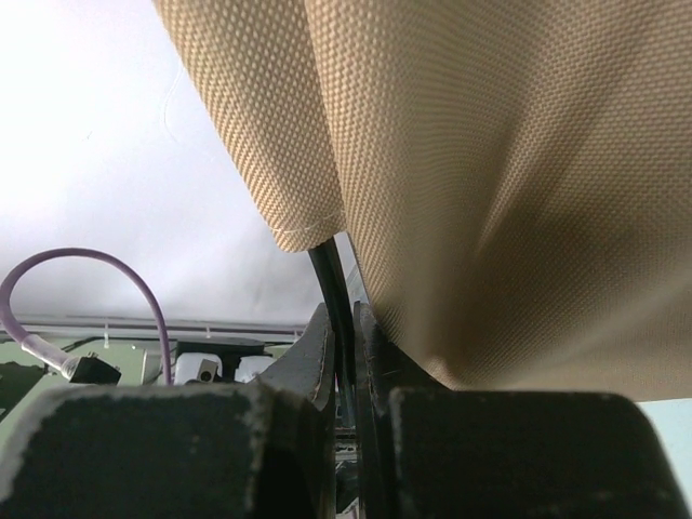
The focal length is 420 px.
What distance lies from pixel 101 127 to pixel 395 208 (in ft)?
1.572

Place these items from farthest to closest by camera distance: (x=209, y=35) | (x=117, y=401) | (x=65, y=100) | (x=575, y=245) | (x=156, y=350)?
(x=156, y=350) > (x=65, y=100) > (x=575, y=245) > (x=209, y=35) > (x=117, y=401)

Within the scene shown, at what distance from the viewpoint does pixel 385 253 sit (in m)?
0.106

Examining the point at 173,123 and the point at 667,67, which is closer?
the point at 667,67

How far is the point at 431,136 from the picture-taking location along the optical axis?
0.320 feet

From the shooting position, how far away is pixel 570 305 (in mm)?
138

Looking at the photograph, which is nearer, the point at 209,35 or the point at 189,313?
the point at 209,35

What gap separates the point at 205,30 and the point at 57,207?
1.795 feet

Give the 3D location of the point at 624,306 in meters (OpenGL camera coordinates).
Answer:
(0.090, -0.015, -0.138)

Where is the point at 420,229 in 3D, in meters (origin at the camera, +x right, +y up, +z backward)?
(0.018, 0.008, -0.110)

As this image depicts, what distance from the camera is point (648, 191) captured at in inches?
4.45

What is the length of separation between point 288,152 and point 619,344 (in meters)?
0.139

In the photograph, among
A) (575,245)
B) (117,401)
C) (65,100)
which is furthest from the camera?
(65,100)

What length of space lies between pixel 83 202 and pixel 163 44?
22.1 centimetres

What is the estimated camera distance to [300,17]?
0.257 ft

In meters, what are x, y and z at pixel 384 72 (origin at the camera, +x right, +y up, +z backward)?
(0.007, 0.037, -0.083)

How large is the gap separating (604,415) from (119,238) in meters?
0.625

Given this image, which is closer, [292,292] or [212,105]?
[212,105]

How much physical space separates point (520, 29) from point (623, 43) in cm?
2.4

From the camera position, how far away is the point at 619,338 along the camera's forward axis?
15.1 cm

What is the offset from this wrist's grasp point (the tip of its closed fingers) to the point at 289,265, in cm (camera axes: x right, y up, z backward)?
(-10.0, 1.2, -54.7)

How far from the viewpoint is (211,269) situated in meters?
0.647

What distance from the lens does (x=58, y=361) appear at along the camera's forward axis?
21.2 centimetres

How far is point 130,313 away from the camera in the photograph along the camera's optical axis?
66.2cm

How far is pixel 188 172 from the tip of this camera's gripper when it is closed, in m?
0.452

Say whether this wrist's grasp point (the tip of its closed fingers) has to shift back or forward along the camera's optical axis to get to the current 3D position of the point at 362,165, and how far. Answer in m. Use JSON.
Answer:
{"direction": "back", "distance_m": 0.056}

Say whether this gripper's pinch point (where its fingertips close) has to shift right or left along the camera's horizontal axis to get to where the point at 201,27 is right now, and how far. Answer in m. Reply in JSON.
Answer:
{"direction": "left", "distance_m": 0.026}
